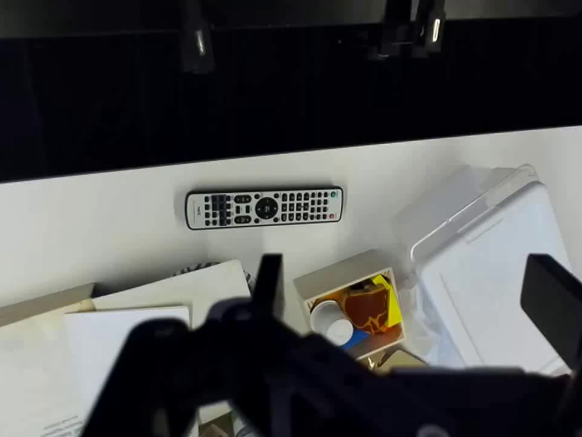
distance from pixel (2, 112) to the plastic container near (442, 203) is roughly 44.6 inches
The plastic container near (442, 203) sits 23.6 inches from the camera.
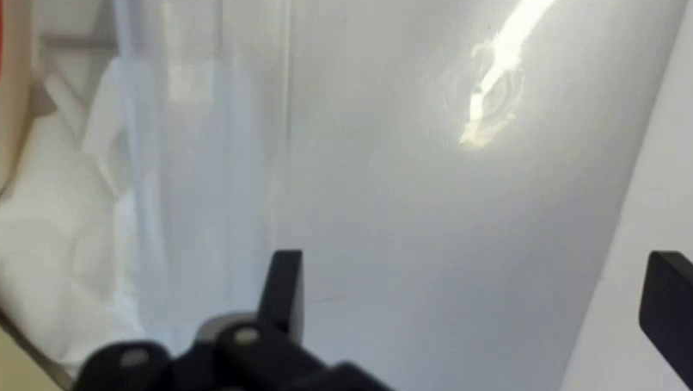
distance from the lid near (484, 201) to pixel (102, 141) is roughly 6.0 inches
The lid near (484, 201) sits 10.5 inches from the camera.
